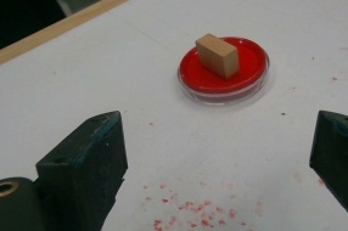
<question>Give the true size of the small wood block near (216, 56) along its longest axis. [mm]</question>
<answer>~42 millimeters</answer>
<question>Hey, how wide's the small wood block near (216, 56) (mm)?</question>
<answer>~26 millimeters</answer>
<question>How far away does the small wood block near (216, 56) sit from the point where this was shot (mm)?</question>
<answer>~205 millimeters</answer>
